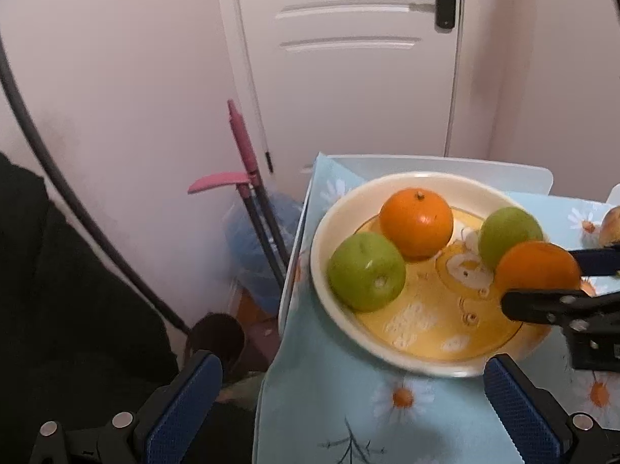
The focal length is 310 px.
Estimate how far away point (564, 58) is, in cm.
50.3
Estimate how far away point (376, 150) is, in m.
1.191
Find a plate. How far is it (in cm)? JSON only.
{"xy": [445, 324], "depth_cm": 21.7}
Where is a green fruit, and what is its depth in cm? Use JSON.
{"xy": [366, 272], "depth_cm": 19.9}
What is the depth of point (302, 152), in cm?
119.5
